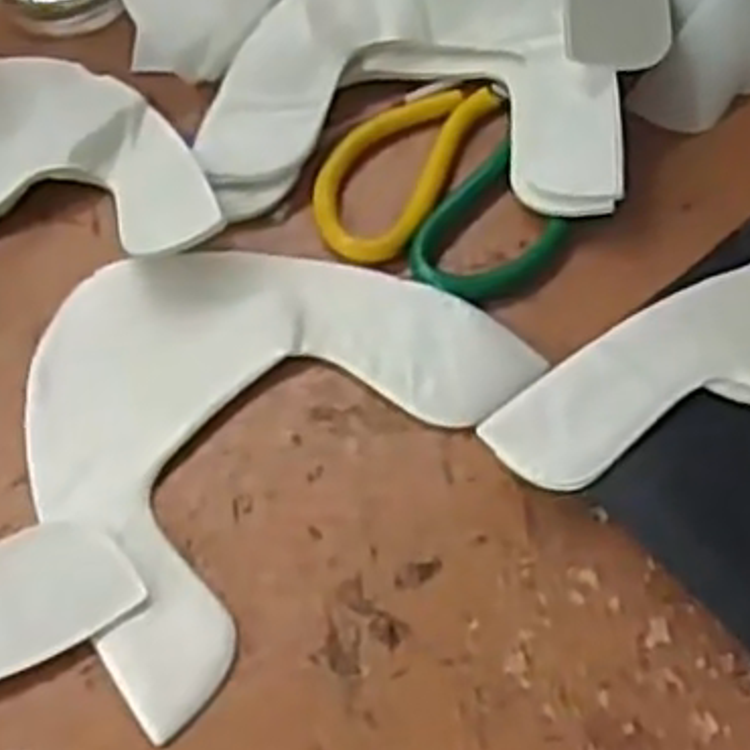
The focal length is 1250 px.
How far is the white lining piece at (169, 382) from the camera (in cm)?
47.6
